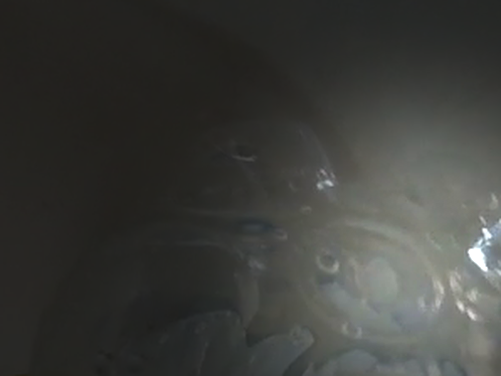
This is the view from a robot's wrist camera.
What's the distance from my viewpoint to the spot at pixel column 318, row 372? 0.073 m
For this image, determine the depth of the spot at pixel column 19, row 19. 0.100 m
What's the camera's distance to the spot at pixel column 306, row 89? 0.092 m
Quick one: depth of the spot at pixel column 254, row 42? 0.090 m
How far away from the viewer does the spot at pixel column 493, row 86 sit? 0.083 m
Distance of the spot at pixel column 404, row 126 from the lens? 0.090 m
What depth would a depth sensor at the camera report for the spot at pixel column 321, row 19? 0.086 m
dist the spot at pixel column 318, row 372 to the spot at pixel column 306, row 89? 0.039 m
